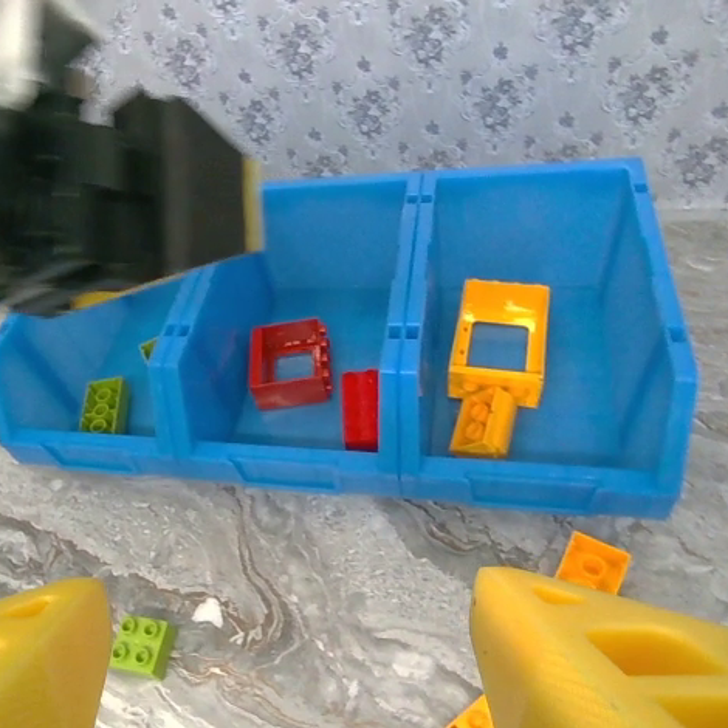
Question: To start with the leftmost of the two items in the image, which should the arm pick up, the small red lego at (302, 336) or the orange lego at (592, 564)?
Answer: the small red lego

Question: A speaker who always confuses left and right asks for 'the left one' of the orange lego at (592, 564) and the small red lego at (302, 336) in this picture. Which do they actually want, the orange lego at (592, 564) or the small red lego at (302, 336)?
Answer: the orange lego

